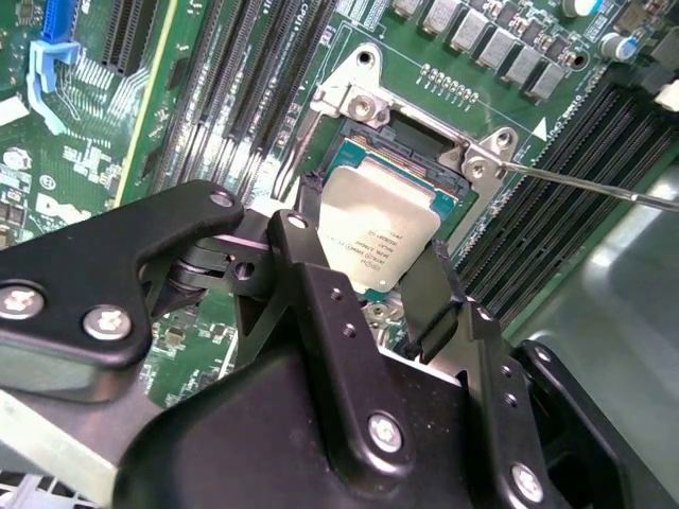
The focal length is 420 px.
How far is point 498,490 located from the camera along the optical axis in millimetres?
66

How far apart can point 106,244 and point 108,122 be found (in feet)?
0.28

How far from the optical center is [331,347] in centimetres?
7.3

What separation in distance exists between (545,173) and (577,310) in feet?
0.24

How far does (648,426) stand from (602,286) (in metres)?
0.06

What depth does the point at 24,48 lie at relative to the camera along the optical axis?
0.11 metres

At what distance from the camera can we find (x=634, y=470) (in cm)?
8.8

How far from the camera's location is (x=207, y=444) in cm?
5.6

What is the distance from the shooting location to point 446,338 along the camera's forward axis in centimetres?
11.8

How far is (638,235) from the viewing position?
0.16 m

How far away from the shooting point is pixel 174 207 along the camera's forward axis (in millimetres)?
94

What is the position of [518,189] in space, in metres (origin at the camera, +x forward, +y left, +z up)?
(0.156, -0.067, 0.023)

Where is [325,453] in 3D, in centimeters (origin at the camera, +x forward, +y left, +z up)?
(6.3, 0.2, -3.1)

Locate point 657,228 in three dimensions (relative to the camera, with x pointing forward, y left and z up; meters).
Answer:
(0.158, -0.121, 0.009)

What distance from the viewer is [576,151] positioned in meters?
0.15

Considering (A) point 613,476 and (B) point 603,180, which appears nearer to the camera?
(A) point 613,476

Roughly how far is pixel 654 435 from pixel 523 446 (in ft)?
0.28

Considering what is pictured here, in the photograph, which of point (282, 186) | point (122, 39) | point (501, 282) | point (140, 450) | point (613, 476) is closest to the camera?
point (140, 450)

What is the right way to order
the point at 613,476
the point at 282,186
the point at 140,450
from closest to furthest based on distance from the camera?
the point at 140,450, the point at 613,476, the point at 282,186

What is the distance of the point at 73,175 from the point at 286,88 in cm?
8.3

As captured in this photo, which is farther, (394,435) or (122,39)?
(122,39)

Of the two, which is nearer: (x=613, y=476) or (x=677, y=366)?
(x=613, y=476)
